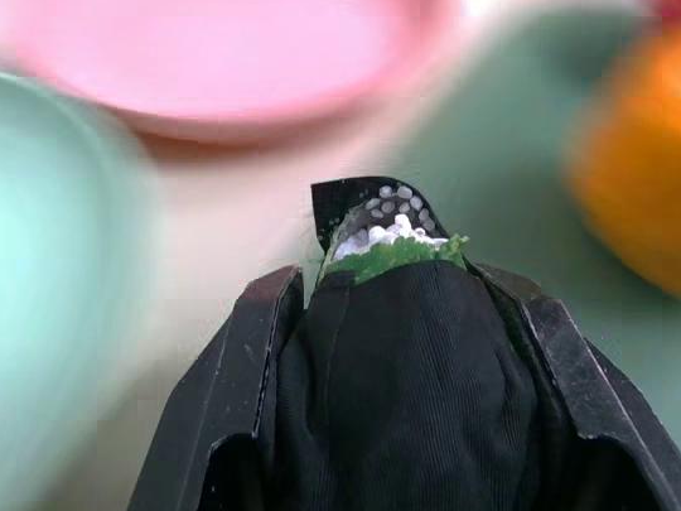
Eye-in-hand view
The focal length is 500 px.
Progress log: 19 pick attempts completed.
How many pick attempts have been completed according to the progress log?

According to the log, 19 pick attempts have been completed.

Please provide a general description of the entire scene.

Two black gripper jaws extend from the bottom of the view, with black ribbed material and a small patch of white and green between them. The blurred background contains a pink, rounded dish at the top, a pale mint-green rounded item on the left, and a rounded orange object on a green surface at the right. The surface in the middle is a pale, pinkish beige.

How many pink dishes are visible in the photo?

There is one pink dish visible.

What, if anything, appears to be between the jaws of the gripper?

Between the jaws there is black, ribbed material, with a dark piece bearing white and green patches at its tip.

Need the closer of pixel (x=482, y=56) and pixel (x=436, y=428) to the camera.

Pixel (x=436, y=428).

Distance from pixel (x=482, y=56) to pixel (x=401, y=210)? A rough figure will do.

7 inches.

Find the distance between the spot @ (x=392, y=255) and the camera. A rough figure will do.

3 inches.

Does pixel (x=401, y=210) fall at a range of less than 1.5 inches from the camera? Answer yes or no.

No.

